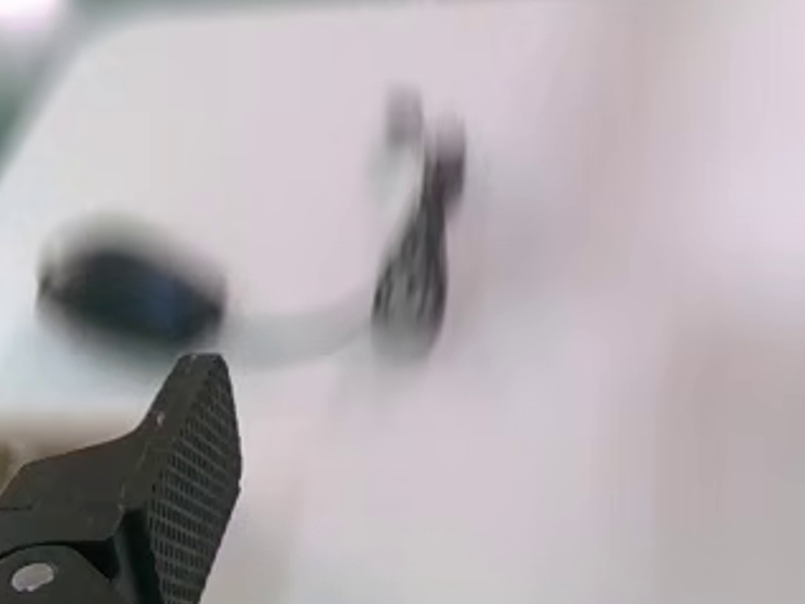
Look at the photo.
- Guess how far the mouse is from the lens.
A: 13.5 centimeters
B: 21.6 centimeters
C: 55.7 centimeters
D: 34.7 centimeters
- C
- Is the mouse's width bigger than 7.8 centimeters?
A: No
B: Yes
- A
